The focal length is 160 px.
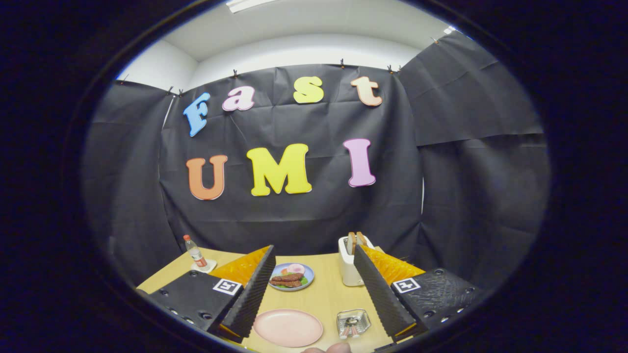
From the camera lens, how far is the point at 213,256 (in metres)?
0.622

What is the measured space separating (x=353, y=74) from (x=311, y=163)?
2.848ft

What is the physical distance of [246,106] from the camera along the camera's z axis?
84.0cm

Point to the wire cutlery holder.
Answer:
(353, 322)

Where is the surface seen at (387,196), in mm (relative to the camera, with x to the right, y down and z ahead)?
(416, 122, 880)

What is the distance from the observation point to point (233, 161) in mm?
827

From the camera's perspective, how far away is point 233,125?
2.721 ft

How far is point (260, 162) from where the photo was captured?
84.2cm

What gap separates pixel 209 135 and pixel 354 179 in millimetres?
970

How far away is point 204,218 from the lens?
0.777m

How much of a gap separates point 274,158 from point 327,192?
0.365 meters

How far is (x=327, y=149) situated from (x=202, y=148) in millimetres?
804

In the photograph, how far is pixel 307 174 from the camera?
85.9 centimetres

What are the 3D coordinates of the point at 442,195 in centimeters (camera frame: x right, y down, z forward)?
(69.0, 10.4, 67.3)

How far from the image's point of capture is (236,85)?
0.835 meters

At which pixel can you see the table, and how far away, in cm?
(324, 293), 42.0 cm

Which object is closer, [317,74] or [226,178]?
[226,178]

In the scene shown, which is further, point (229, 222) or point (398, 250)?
point (398, 250)

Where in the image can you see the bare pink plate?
(288, 327)
